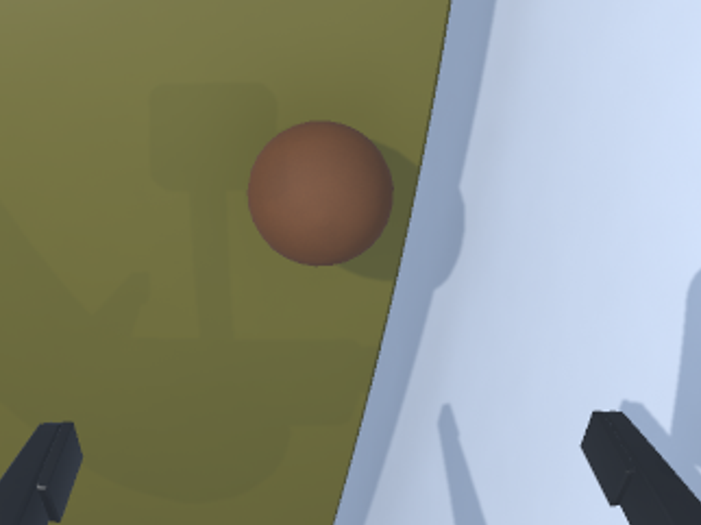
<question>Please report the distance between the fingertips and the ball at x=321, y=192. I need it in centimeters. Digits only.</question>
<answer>10.9</answer>
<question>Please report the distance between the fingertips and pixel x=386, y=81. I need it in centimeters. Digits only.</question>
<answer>17.2</answer>
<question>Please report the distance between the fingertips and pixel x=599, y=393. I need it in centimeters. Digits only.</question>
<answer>8.7</answer>
